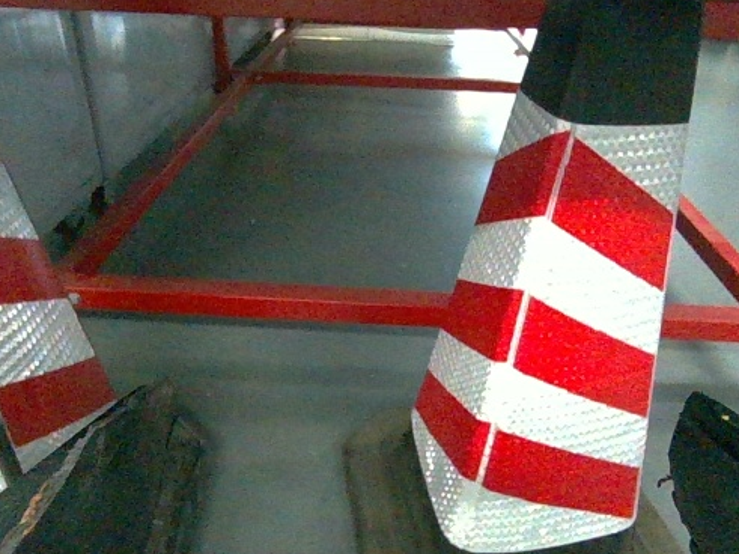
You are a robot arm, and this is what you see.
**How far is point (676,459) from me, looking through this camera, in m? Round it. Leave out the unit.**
0.10

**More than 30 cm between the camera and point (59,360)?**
yes

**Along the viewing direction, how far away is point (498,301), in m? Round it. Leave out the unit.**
0.52

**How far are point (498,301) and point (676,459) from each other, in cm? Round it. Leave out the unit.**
42

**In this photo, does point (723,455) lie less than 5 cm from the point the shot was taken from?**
no

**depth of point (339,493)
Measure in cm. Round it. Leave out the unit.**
76

